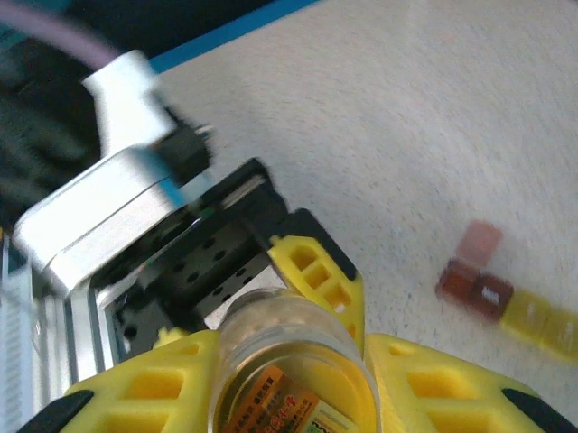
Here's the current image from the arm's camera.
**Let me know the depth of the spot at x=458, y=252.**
~12.9 in

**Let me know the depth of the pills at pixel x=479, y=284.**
~12.3 in

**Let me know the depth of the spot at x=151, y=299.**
~6.0 in

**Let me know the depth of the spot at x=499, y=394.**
~2.4 in

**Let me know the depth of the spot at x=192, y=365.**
~2.8 in

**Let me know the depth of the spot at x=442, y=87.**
~18.5 in

